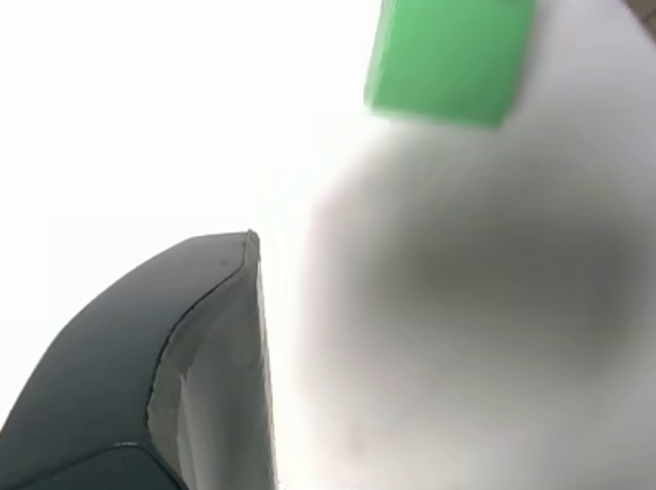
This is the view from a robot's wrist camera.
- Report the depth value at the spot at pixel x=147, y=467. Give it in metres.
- The spot at pixel x=147, y=467 sits about 0.068 m away.
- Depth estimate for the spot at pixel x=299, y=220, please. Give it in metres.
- It's 0.252 m away.
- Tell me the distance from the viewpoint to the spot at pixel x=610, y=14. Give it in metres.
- 0.235 m, roughly.
